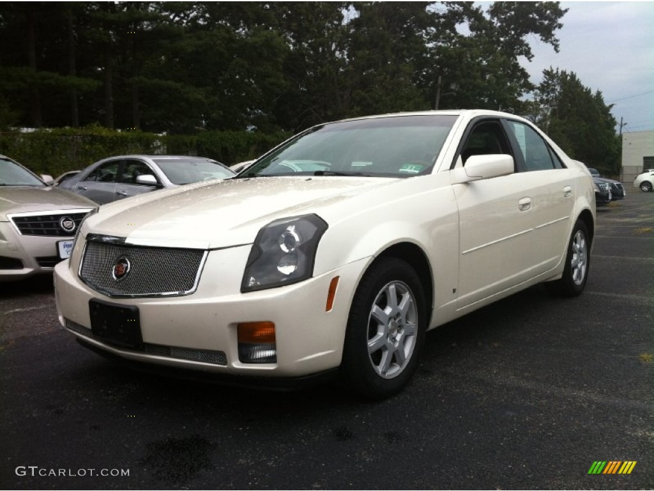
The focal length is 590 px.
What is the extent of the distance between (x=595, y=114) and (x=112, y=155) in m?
59.5

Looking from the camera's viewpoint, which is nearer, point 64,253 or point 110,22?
point 64,253

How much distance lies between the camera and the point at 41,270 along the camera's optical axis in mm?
5266

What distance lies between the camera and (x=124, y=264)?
8.84ft

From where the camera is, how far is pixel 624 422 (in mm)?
2645

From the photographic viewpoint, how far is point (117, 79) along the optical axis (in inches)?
1128

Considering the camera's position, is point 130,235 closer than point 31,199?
Yes

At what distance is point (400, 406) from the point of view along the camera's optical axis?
2.82 meters

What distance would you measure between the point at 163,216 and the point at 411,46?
145 feet

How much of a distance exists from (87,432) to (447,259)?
1.97 meters

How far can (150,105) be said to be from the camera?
2884cm

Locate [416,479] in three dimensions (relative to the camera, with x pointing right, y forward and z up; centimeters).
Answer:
(33, 218, -86)

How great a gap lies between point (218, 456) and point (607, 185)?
17.3 metres

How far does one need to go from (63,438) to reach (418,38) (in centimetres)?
4528

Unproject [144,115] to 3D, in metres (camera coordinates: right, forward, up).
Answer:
(-8.78, 28.41, 6.24)

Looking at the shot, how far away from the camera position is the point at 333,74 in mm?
36219

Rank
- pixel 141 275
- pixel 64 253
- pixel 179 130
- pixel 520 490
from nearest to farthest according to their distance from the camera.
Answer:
pixel 520 490, pixel 141 275, pixel 64 253, pixel 179 130

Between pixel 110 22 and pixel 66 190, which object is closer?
pixel 66 190

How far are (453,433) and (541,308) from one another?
250cm

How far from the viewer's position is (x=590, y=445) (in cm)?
243

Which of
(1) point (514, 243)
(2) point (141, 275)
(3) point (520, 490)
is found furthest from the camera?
(1) point (514, 243)

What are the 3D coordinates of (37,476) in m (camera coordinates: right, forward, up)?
(-1.08, 2.21, -0.86)

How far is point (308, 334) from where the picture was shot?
247 cm
